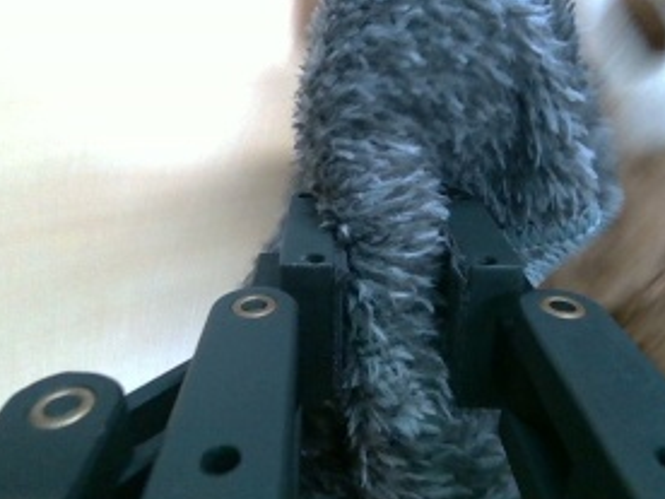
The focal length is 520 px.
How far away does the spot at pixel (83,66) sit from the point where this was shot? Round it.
0.24 metres.
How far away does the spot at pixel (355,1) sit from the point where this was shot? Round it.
0.09 metres.
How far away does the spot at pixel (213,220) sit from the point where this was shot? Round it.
0.20 metres.
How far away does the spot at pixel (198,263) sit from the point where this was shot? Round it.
0.19 metres.
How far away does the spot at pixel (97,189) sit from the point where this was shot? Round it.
0.20 metres.
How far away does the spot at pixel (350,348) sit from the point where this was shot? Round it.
0.09 metres.
